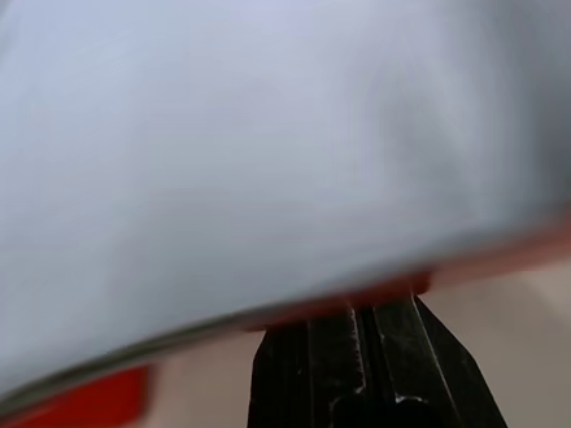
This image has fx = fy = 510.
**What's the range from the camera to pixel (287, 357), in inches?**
~2.6 inches

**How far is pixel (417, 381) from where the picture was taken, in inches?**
~2.4 inches

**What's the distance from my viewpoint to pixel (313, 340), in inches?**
~2.6 inches

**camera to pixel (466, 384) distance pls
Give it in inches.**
~2.5 inches

